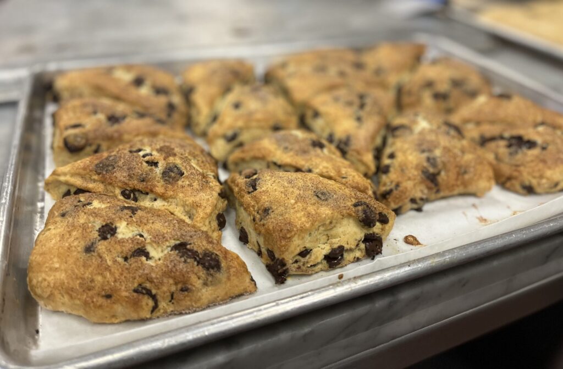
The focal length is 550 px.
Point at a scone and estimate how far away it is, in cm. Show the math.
Position in the image: (129, 263)
Endpoints: (32, 251), (250, 276)
Apparent span = √((250 - 32)² + (276 - 251)²) = 219 px
Real span ≈ 11.3 cm
Depth = focal length × real span / apparent span = 550 × 11.3 / 219 = 28.4 cm
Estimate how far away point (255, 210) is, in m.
0.317
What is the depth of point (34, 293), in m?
0.277
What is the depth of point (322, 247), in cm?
30.8
